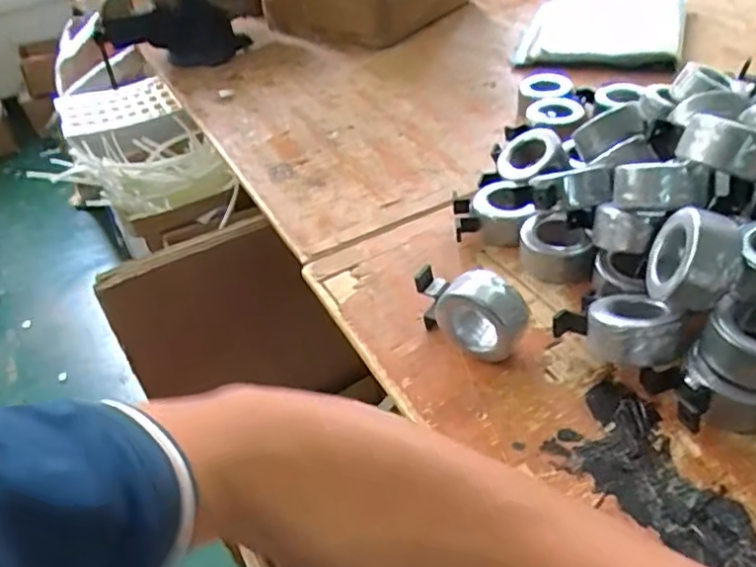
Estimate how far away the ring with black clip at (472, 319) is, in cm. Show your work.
Endpoints: (423, 314), (529, 314)
Real span ≈ 8.7 cm
Apparent span = 529 − 423 = 106 px
Focal length ≈ 610 px
Depth = focal length × real span ÷ apparent span = 610 × 8.7 ÷ 106 = 50.1 cm
